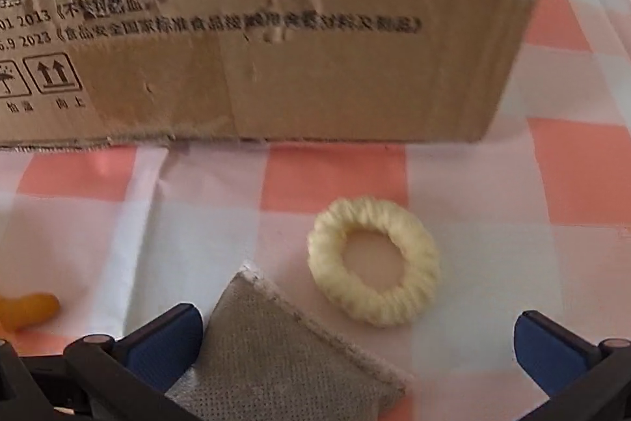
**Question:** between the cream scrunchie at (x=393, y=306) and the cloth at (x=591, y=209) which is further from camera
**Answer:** The cloth.

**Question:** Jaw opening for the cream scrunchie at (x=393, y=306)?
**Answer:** Approx. 4.7 cm.

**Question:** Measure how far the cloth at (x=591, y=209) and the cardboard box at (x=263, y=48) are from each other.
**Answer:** Approx. 14.3 cm.

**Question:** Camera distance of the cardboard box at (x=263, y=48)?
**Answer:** Approx. 14.6 cm.

